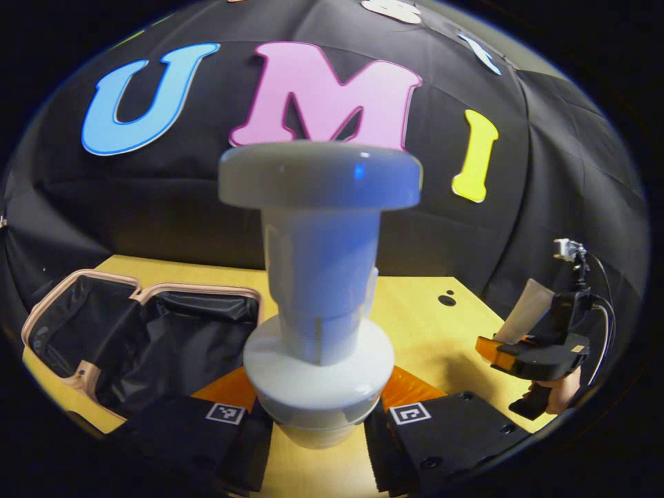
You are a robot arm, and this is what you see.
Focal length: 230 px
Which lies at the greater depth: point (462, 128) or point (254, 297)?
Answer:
Of point (462, 128) and point (254, 297), the more remote from the camera is point (462, 128).
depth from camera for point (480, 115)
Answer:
From where the picture was taken, point (480, 115) is about 40 centimetres away.
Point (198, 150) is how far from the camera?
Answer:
The estimated depth of point (198, 150) from the camera is 32 centimetres.
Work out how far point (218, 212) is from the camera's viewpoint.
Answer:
In camera coordinates, point (218, 212) has a depth of 41 centimetres.
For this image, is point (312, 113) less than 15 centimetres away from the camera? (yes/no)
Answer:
no
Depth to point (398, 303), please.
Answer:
The picture puts point (398, 303) at a depth of 52 centimetres.
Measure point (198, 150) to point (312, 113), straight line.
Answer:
The estimated distance from point (312, 113) to point (198, 150) is 22 centimetres.
